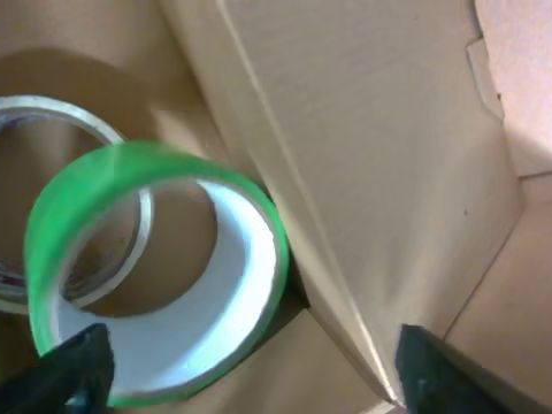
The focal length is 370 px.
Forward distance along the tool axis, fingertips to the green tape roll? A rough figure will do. 5 cm.
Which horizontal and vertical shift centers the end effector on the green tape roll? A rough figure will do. Left: 3 cm and down: 5 cm.
